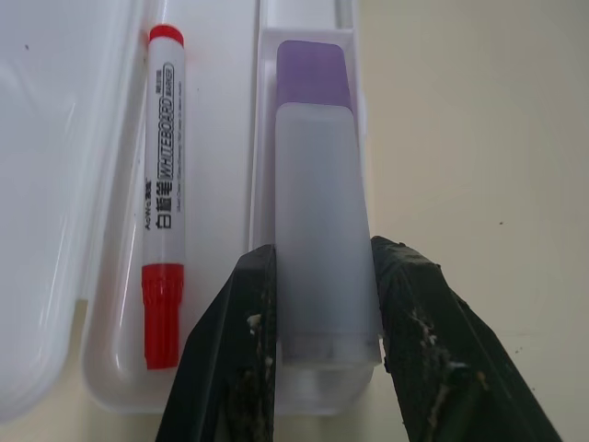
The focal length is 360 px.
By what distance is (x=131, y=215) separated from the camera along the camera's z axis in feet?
0.42

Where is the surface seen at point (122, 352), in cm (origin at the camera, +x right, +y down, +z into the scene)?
(-5.6, 4.3, 11.8)

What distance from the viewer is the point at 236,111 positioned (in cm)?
14.4

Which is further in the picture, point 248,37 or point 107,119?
point 248,37

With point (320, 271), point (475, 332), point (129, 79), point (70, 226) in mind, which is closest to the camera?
point (475, 332)

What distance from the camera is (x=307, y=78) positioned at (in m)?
0.12

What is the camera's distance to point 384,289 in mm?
81

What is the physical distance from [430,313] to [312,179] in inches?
1.89

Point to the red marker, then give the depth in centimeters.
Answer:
[163,197], 12.3 centimeters

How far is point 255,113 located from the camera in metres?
0.14

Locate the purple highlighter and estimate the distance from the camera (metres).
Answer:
(315, 203), 0.094 metres

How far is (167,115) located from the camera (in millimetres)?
132

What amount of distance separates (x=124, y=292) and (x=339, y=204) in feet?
0.26

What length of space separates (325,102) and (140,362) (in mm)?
102

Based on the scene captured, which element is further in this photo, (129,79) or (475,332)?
(129,79)

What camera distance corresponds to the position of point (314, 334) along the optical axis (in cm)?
8.0

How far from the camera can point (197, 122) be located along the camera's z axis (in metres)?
0.14

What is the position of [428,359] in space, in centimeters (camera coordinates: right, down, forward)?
(2.3, 2.3, 6.2)
